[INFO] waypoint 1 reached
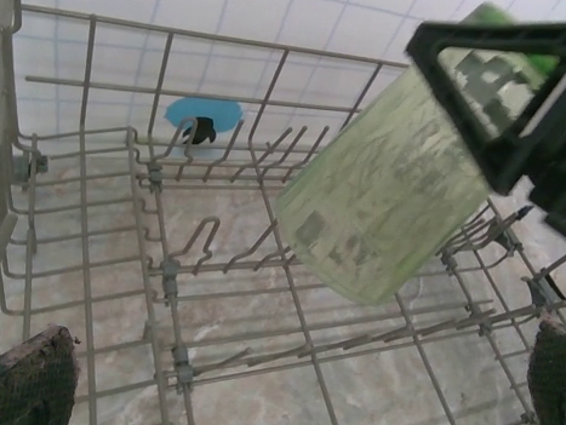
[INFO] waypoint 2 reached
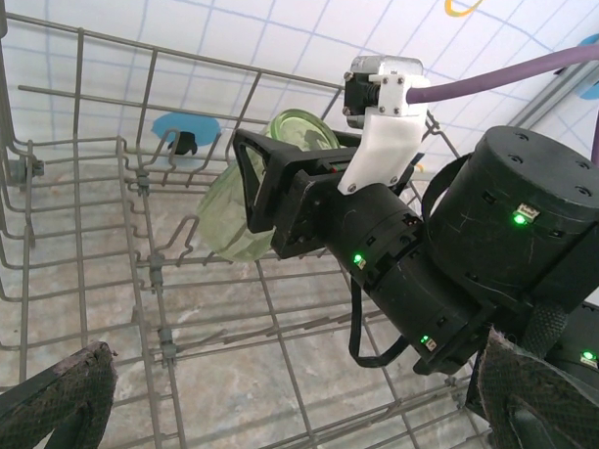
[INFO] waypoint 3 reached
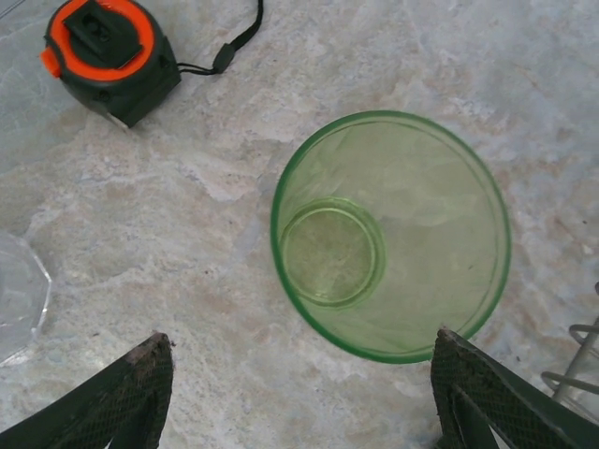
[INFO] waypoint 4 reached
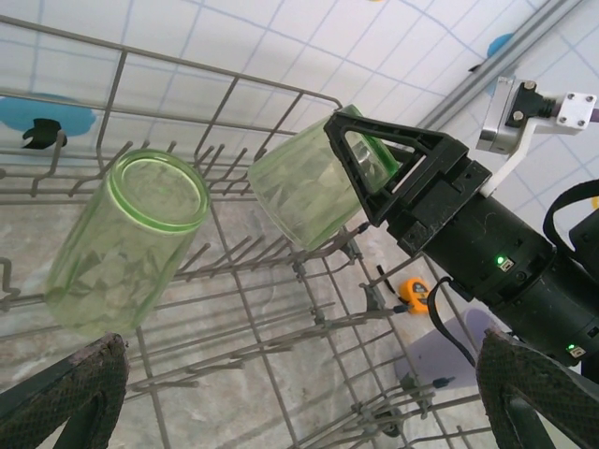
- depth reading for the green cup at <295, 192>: 27 cm
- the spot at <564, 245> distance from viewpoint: 21 cm
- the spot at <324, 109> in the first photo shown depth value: 58 cm
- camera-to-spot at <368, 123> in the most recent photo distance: 23 cm
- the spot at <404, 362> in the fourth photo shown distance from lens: 49 cm
